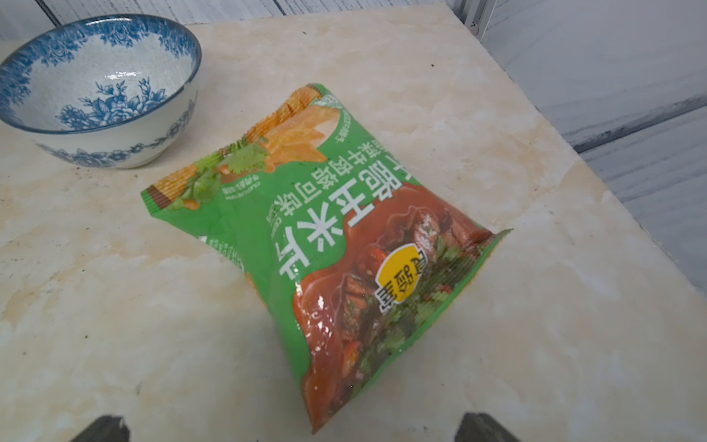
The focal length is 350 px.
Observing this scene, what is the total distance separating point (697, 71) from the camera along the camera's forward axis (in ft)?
0.886

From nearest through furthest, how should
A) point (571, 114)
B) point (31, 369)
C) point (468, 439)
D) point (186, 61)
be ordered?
point (468, 439) → point (31, 369) → point (186, 61) → point (571, 114)

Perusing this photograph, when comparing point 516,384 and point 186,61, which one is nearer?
point 516,384

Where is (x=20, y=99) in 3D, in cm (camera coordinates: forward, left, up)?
(17.4, 19.4, 6.6)

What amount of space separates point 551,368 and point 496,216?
0.081m

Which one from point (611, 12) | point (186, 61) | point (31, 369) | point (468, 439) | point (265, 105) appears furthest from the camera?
point (611, 12)

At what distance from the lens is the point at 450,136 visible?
26.4 centimetres

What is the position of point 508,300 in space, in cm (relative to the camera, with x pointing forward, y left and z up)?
(19.4, -7.6, -3.7)

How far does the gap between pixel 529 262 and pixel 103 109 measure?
0.284 metres

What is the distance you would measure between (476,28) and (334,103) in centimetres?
28.8

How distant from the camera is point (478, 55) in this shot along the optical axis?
1.111 feet

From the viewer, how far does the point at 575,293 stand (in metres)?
0.203

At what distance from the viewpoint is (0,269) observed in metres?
0.159

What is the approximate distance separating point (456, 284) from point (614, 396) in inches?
3.19

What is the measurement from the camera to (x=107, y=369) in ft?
0.468

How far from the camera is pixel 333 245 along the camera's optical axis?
13.7cm

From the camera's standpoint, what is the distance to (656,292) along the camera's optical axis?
21.1cm

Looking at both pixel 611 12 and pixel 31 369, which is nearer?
pixel 31 369

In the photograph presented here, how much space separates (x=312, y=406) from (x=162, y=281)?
3.93 inches

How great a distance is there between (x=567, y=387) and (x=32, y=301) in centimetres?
25.8

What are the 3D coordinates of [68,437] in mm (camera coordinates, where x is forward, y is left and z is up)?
(127, 117, -83)

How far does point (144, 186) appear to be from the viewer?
0.203m
